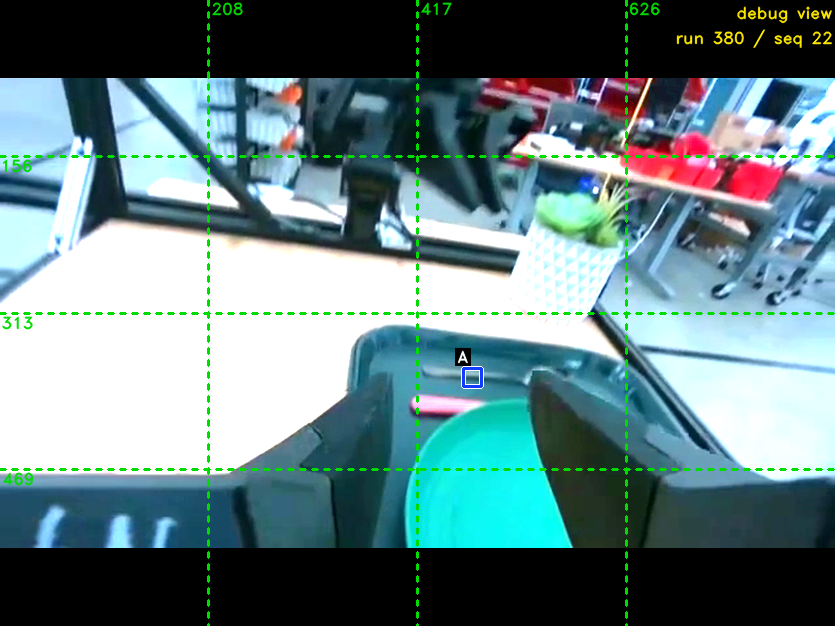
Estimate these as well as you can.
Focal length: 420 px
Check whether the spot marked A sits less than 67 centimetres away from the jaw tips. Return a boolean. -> True
